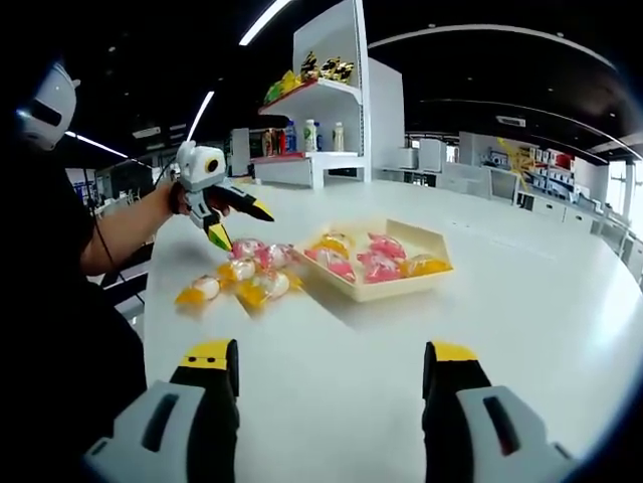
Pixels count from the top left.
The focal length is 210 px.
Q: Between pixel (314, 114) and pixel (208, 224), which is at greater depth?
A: Pixel (314, 114).
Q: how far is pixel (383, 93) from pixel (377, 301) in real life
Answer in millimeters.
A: 3348 mm.
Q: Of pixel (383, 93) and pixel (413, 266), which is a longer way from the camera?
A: Pixel (383, 93).
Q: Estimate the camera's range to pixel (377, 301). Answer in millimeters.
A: 216 mm.
